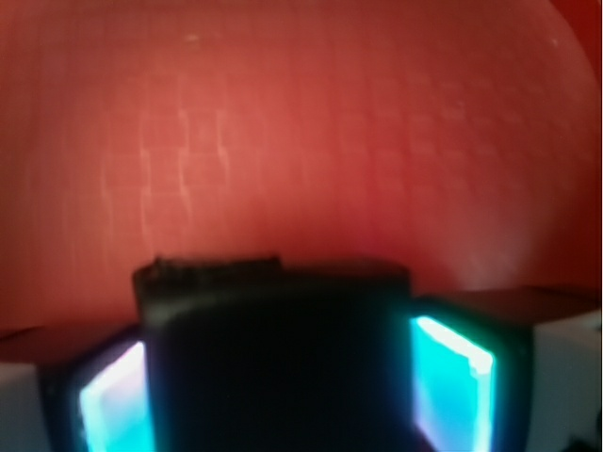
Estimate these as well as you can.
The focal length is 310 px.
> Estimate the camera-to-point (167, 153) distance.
Its depth is about 0.068 m.
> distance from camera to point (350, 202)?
I'd estimate 0.070 m.
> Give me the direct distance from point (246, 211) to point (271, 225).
Best guess: 0.006 m.
